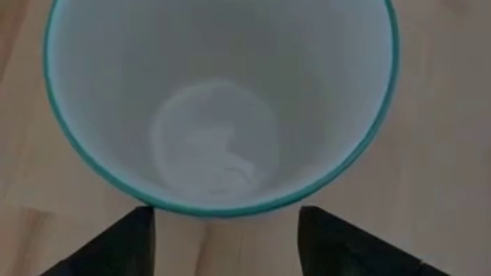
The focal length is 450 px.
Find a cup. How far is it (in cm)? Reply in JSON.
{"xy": [220, 43], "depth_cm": 16.7}
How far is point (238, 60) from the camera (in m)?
0.175
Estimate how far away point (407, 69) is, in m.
0.215
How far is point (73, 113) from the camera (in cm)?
10.8
